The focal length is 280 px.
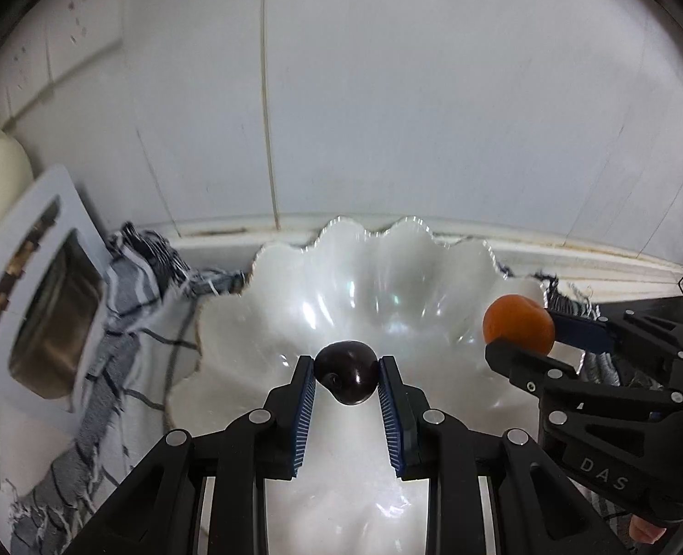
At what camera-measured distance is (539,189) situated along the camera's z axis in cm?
22.1

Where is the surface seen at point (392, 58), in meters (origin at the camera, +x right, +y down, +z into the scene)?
(0.033, -0.146, 0.144)

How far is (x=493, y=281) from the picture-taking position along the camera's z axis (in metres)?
0.221

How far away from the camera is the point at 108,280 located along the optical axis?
0.201 m

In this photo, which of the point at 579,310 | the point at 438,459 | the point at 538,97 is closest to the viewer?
the point at 438,459

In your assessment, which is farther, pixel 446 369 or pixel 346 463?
pixel 446 369

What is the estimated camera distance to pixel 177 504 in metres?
0.038

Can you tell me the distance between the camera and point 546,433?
0.213ft

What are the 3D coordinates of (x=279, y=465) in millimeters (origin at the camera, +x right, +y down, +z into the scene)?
(-16, 48, 59)

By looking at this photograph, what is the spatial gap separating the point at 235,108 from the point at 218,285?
149 millimetres

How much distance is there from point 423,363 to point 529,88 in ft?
0.803

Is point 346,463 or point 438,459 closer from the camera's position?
point 438,459

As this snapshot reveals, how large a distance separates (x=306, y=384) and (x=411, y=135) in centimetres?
18.6

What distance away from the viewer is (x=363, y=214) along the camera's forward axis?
0.250 meters

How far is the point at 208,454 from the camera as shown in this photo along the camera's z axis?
60 millimetres

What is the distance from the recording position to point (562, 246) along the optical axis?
27.9cm

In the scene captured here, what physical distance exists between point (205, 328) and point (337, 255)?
11.5 cm

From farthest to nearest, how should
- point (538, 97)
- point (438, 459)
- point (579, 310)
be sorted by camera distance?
point (579, 310) > point (538, 97) > point (438, 459)

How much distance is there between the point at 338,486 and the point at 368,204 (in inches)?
8.83

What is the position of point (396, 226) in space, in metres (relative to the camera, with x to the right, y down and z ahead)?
(0.046, -0.043, 0.233)

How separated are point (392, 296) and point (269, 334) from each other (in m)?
0.109

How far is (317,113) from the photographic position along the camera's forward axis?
0.176 m

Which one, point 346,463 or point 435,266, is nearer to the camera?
point 346,463
